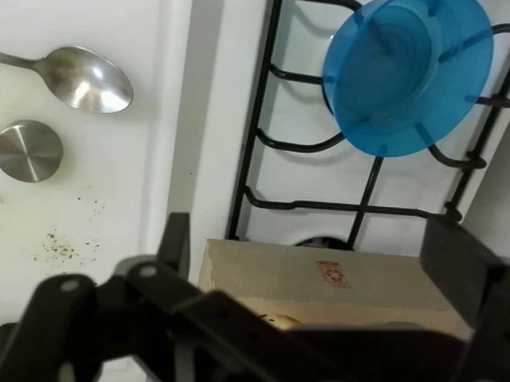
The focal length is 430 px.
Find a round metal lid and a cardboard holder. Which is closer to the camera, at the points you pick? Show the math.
Round metal lid: pixel (28, 151), depth ≈ 30.5 cm
Cardboard holder: pixel (267, 272), depth ≈ 36.6 cm
Comparison: 30.5 < 36.6
Answer: round metal lid
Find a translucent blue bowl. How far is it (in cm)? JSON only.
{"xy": [409, 70], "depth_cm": 35.2}
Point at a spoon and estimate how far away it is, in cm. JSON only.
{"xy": [83, 79], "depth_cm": 28.4}
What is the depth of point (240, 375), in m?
0.079
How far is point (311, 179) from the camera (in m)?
0.437
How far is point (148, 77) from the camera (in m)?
0.309
